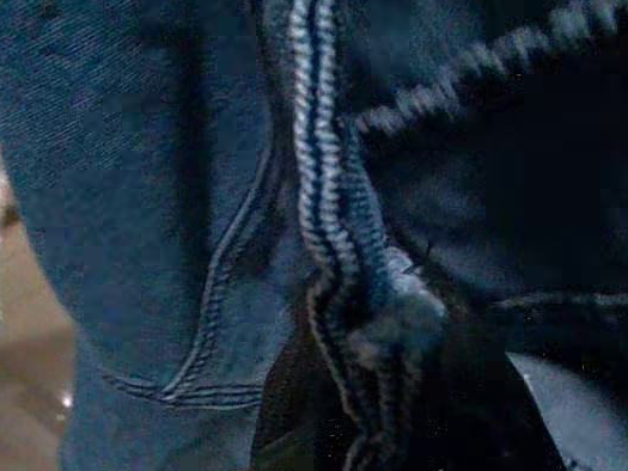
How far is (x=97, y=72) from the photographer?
3.16 inches

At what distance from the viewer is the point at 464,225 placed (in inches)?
3.50

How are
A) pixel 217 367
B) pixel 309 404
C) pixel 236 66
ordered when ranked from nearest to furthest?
pixel 309 404 < pixel 236 66 < pixel 217 367

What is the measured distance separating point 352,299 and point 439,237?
3.3 cm

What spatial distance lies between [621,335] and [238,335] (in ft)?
0.260

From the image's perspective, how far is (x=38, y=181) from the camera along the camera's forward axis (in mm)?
89

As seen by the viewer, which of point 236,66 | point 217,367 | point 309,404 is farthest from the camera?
point 217,367

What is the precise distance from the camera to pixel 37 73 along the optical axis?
0.268 ft

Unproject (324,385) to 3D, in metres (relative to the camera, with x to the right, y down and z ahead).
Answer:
(0.001, 0.019, 0.061)

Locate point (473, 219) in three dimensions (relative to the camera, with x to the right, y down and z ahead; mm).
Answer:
(29, -3, 89)

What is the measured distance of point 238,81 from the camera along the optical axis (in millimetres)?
84

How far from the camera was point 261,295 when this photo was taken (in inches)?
4.30

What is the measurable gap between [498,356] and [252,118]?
0.186 ft

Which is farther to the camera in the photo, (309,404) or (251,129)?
(251,129)

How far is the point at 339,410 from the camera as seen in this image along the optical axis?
60 millimetres

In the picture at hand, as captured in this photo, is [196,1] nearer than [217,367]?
Yes

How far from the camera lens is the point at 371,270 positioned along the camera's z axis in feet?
0.208

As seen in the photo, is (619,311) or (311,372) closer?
(311,372)

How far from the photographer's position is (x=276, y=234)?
3.92 inches

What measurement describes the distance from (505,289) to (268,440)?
0.054 metres

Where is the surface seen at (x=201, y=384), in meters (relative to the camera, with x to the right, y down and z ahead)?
(-0.028, 0.037, 0.122)
